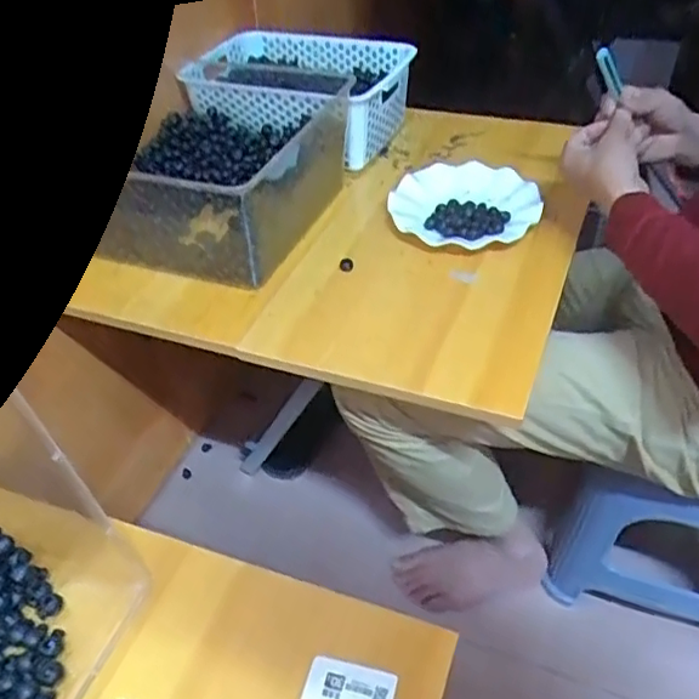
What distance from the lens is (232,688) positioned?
0.462m

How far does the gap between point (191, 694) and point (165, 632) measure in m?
0.049

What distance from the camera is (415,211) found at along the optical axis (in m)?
0.847

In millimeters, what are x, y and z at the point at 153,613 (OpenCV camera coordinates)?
(-143, 192, 498)

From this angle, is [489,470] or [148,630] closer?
[148,630]

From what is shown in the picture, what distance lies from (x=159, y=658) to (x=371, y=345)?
35.7 centimetres

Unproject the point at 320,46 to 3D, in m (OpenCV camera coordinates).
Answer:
(-0.044, -0.462, 1.045)

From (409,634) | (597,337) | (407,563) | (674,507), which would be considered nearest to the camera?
(409,634)

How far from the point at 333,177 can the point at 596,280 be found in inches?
15.58

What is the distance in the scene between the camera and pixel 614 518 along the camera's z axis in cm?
87.2

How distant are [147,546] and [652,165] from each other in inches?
27.61

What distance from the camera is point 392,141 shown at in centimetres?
99.6

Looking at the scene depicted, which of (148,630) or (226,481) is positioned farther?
(226,481)

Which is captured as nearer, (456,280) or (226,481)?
(456,280)

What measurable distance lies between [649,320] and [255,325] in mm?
438

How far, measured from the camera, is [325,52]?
3.434 feet

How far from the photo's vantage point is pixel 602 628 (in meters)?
0.973

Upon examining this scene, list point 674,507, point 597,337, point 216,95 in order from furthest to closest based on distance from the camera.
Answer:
point 216,95, point 674,507, point 597,337

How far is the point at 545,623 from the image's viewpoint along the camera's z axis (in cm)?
98.4

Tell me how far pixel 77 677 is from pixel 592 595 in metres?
0.744

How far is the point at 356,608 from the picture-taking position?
0.496 m

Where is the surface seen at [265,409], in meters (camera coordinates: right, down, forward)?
(-0.143, 0.102, 1.162)

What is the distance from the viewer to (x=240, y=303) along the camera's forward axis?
0.762 meters
